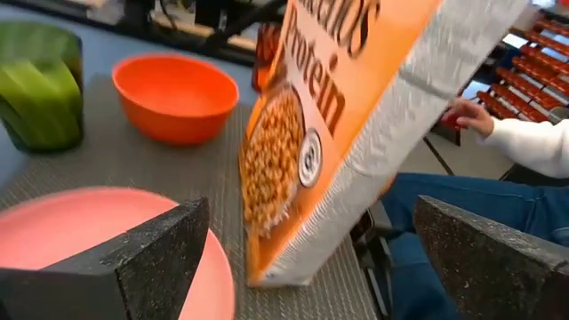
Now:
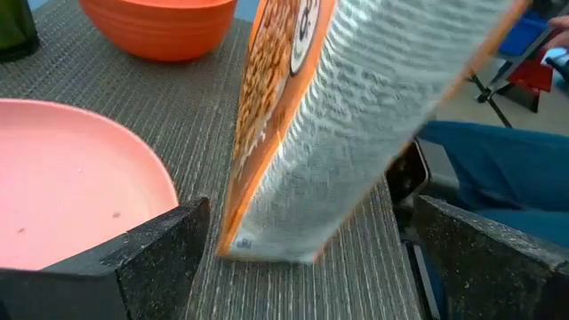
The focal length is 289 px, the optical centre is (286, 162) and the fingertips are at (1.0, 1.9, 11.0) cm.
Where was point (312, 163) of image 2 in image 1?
[320, 232]
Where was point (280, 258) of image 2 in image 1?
[290, 283]
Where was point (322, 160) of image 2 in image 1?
[325, 231]
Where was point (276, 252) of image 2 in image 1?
[288, 280]
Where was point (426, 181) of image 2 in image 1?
[372, 227]
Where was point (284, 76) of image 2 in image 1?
[295, 181]
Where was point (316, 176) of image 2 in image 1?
[321, 237]
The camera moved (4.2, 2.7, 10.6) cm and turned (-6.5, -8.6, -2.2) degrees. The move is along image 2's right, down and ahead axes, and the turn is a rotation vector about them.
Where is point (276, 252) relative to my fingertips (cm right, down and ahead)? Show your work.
Same point in image 1: (288, 280)
Lens distortion: small
Corrected for the turn = (288, 280) rotated by (6.5, 8.6, 2.2) degrees = (327, 245)
Shift in x = 327 - 276 = 51 px
Pixels from centre = 327 - 286 = 41 px
Depth = (focal length * move right - pixels from centre * move ahead) / shift = (289 * 4.2 - 41 * 10.6) / 51 = (1213.8 - 434.6) / 51 = 779.2 / 51 = 15.3 cm
Right of the camera = (x - centre x) * depth / focal length = (276 - 286) * 15.3 / 289 = -0.5 cm
Down from the camera = (y - centre y) * depth / focal length = (252 - 162) * 15.3 / 289 = 4.8 cm
From the fingertips = (right, down, depth) - fingertips = (-0.5, 4.8, 15.3) - (1.0, 1.9, 11.0) = (-1.5, 2.9, 4.3) cm
Between the fingers? no
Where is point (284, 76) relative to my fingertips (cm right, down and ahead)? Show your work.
Same point in image 1: (295, 181)
Lens distortion: small
Corrected for the turn = (295, 181) rotated by (6.5, 8.6, 2.2) degrees = (339, 149)
Shift in y = 149 - 76 = 73 px
Pixels from centre = 149 - 162 = -13 px
Depth = (focal length * move down - pixels from centre * move ahead) / shift = (289 * 2.7 - (-13) * 10.6) / 73 = (780.3 - (-137.8)) / 73 = 918.1 / 73 = 12.6 cm
Right of the camera = (x - centre x) * depth / focal length = (284 - 286) * 12.6 / 289 = -0.1 cm
Down from the camera = (y - centre y) * depth / focal length = (76 - 162) * 12.6 / 289 = -3.7 cm
From the fingertips = (right, down, depth) - fingertips = (-0.1, -3.7, 12.6) - (1.0, 1.9, 11.0) = (-1.1, -5.6, 1.6) cm
Between the fingers? no
